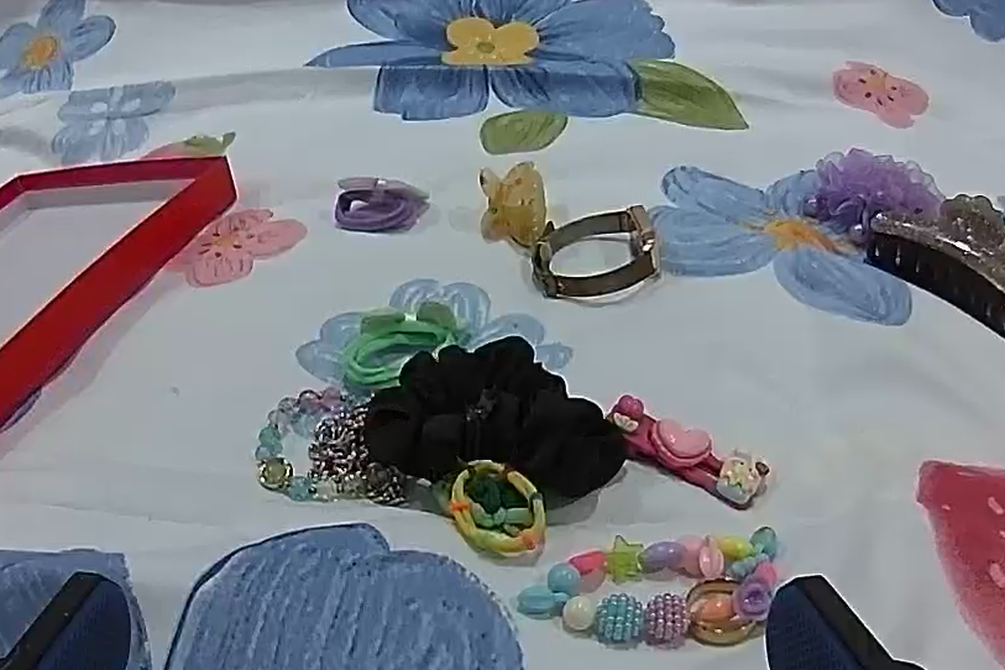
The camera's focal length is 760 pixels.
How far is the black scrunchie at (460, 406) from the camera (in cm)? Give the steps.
True span: about 8.4 cm
Edge pixels: (378, 392), (619, 433)
Apparent span = sqrt((619 - 378)^2 + (433 - 392)^2) = 244 px
Distance = focal length * true span / apparent span = 760 * 8.4 / 244 = 26.2 cm
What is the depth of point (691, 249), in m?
0.35
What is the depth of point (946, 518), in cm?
20.6
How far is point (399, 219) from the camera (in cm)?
39.0
